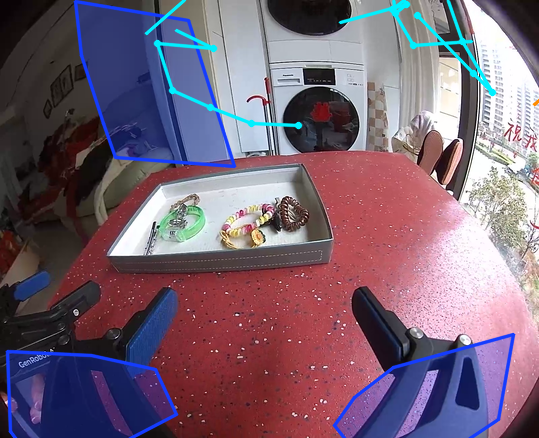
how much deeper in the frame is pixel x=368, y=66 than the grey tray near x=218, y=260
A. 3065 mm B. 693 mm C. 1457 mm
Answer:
B
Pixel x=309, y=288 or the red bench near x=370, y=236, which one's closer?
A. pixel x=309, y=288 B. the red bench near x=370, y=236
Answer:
A
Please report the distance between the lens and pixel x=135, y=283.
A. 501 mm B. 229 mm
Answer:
B
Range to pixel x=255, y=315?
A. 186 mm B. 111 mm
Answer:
A
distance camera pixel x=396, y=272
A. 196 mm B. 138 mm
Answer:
A
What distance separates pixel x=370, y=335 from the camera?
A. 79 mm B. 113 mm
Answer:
A
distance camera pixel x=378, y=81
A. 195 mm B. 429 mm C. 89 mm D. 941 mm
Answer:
D
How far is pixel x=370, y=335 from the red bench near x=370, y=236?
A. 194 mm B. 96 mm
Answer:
A
